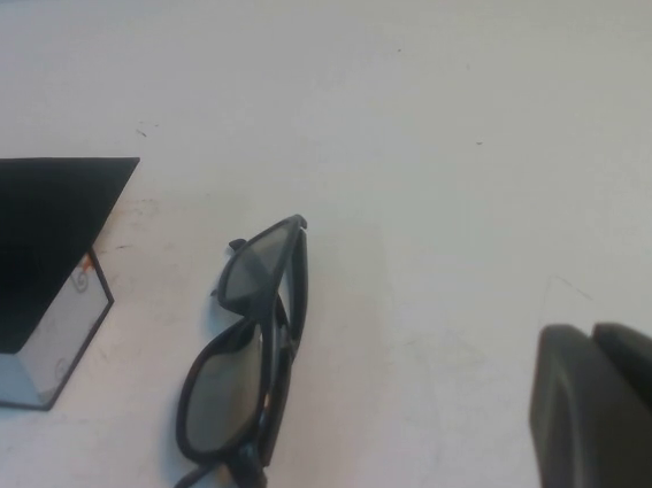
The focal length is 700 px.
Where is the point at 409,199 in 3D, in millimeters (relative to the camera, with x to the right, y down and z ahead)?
(48, -26, 396)

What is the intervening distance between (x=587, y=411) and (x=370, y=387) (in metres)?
0.21

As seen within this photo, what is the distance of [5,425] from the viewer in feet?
1.00

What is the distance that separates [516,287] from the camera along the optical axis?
0.33m

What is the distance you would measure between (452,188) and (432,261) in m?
0.06

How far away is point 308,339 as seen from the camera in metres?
0.32

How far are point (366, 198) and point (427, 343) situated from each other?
0.12 m

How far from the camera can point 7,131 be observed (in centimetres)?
52.0

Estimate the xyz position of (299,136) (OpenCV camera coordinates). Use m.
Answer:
(-0.018, -0.072, 0.465)

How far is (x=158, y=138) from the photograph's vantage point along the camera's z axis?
1.593ft

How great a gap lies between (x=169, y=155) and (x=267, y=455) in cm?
25.5

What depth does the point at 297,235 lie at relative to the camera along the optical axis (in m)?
0.35

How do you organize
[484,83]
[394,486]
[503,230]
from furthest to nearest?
[484,83]
[503,230]
[394,486]

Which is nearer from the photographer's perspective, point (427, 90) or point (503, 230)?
point (503, 230)

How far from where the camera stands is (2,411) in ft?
1.02

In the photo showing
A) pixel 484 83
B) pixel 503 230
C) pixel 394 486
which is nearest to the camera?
pixel 394 486

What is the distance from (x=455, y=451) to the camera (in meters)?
0.27

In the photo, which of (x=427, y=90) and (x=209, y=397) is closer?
(x=209, y=397)

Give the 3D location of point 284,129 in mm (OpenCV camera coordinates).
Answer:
(-28, -78, 474)

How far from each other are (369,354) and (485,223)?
10.7cm

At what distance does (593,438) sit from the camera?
0.08 m

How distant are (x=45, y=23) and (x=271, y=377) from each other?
547 millimetres

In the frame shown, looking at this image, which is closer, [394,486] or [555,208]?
[394,486]
